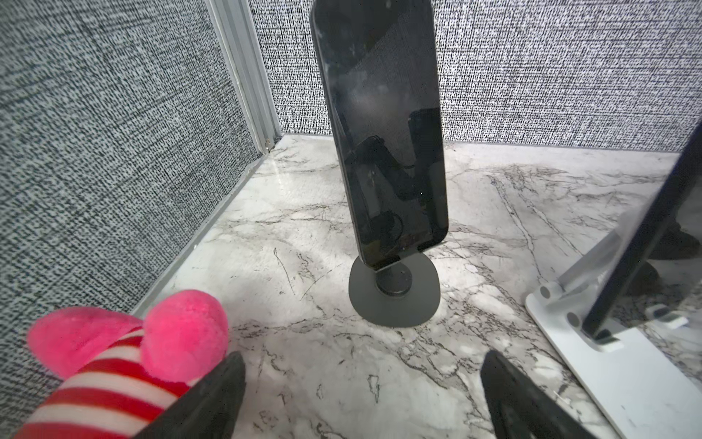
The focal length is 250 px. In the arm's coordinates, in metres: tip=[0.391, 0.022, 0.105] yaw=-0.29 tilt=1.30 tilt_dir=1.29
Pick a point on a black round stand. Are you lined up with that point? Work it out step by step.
Black round stand: pixel (396, 296)
Going straight down, the gripper lands at: (364, 425)
Gap right in the image ≈ 0.029 m
Gap up in the image ≈ 0.084 m
Image right, in the arm's axes = (cos(yaw), sin(yaw)) = (cos(-0.29), sin(-0.29)) = (0.958, -0.286)
Image up, in the arm's axes = (-sin(yaw), cos(yaw)) = (0.286, 0.958)
Move = gap right × image right + gap up × image up = 0.029 × (0.958, -0.286) + 0.084 × (0.286, 0.958) = (0.052, 0.072) m
Goal = tip + move = (0.391, 0.022) + (0.052, 0.072) = (0.443, 0.094) m
Distance to move = √(0.052² + 0.072²) = 0.089 m
Lined up (within 0.02 m)? 0.089 ≥ 0.02, so no
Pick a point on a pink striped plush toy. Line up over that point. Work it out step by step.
Pink striped plush toy: pixel (128, 363)
Going straight down, the gripper lands at: (364, 425)
Gap right in the image ≈ -0.117 m
Gap up in the image ≈ 0.013 m
Image right, in the arm's axes = (cos(yaw), sin(yaw)) = (cos(-0.29), sin(-0.29)) = (0.958, -0.286)
Image up, in the arm's axes = (-sin(yaw), cos(yaw)) = (0.286, 0.958)
Move = gap right × image right + gap up × image up = -0.117 × (0.958, -0.286) + 0.013 × (0.286, 0.958) = (-0.108, 0.046) m
Goal = tip + move = (0.391, 0.022) + (-0.108, 0.046) = (0.283, 0.068) m
Distance to move = √((-0.108)² + 0.046²) = 0.117 m
Lined up before moving (within 0.02 m)? 0.117 ≥ 0.02, so no
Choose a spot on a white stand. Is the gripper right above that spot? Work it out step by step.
White stand: pixel (647, 398)
Going straight down, the gripper lands at: (364, 425)
Gap right in the image ≈ 0.180 m
Gap up in the image ≈ 0.008 m
Image right, in the arm's axes = (cos(yaw), sin(yaw)) = (cos(-0.29), sin(-0.29)) = (0.958, -0.286)
Image up, in the arm's axes = (-sin(yaw), cos(yaw)) = (0.286, 0.958)
Move = gap right × image right + gap up × image up = 0.180 × (0.958, -0.286) + 0.008 × (0.286, 0.958) = (0.175, -0.044) m
Goal = tip + move = (0.391, 0.022) + (0.175, -0.044) = (0.566, -0.022) m
Distance to move = √(0.175² + (-0.044)²) = 0.180 m
Lined up (within 0.02 m)? 0.180 ≥ 0.02, so no
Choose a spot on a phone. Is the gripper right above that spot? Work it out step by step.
Phone: pixel (371, 37)
Going straight down, the gripper lands at: (364, 425)
Gap right in the image ≈ 0.010 m
Gap up in the image ≈ 0.124 m
Image right, in the arm's axes = (cos(yaw), sin(yaw)) = (cos(-0.29), sin(-0.29)) = (0.958, -0.286)
Image up, in the arm's axes = (-sin(yaw), cos(yaw)) = (0.286, 0.958)
Move = gap right × image right + gap up × image up = 0.010 × (0.958, -0.286) + 0.124 × (0.286, 0.958) = (0.045, 0.116) m
Goal = tip + move = (0.391, 0.022) + (0.045, 0.116) = (0.436, 0.138) m
Distance to move = √(0.045² + 0.116²) = 0.124 m
Lined up (within 0.02 m)? 0.124 ≥ 0.02, so no
